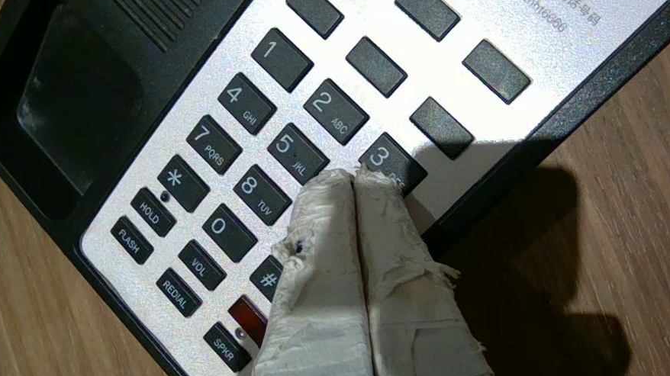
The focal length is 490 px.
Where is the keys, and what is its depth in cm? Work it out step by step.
Location: (275, 145)
Opposite edges: (278, 135), (316, 173)
Size in the image = √((316 - 278)² + (173 - 135)²) = 54 px
Actual size ≈ 1.5 cm
Depth = focal length · actual size / size in the image = 490 · 1.5 / 54 = 13.6 cm
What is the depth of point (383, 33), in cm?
12.2
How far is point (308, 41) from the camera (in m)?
0.13
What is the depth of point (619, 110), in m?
0.15
